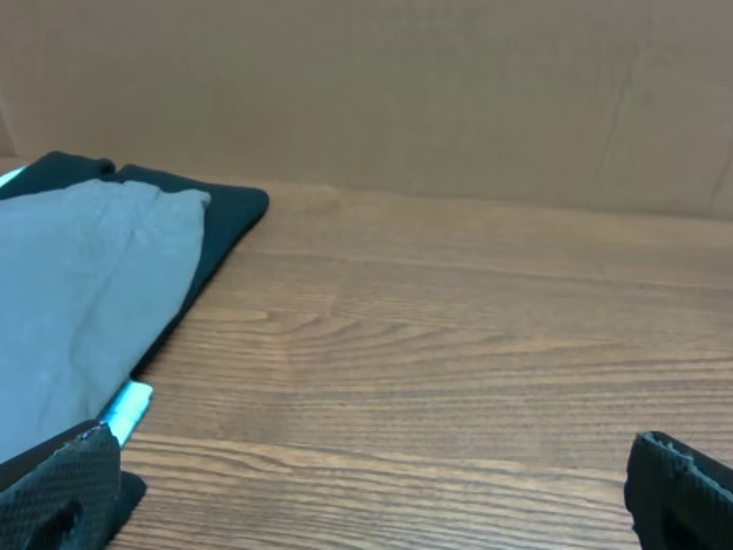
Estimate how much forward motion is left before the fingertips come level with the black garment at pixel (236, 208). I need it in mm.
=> I'd say 404 millimeters.
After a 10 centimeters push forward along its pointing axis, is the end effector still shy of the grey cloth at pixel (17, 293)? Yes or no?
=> yes
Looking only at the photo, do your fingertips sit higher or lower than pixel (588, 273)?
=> In the photo, the fingertips appear lower than pixel (588, 273).
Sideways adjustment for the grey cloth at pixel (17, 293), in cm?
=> 21.0 centimeters left, more or less.
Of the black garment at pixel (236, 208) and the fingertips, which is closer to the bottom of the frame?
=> The fingertips are closer to the bottom edge than the black garment at pixel (236, 208).
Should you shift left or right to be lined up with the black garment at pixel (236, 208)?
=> That's left.
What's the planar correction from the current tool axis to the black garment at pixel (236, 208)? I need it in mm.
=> You'd move 132 millimeters left and 104 millimeters down.
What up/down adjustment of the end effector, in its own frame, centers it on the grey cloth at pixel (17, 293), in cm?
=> Move the gripper 8.1 centimeters down.
